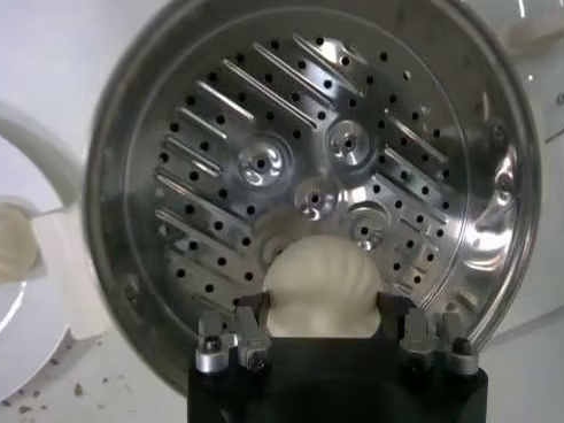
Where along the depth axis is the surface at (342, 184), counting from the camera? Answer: 30.3 cm
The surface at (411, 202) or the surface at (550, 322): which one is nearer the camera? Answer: the surface at (411, 202)
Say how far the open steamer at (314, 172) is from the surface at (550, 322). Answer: 47.2 cm
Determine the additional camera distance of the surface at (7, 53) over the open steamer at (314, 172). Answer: 8.3 cm
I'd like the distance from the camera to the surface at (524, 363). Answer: 46.6 cm
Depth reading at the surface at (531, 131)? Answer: 24.7 cm
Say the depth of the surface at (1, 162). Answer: 37.3 cm
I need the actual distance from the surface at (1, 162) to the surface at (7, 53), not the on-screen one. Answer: 10.7 cm
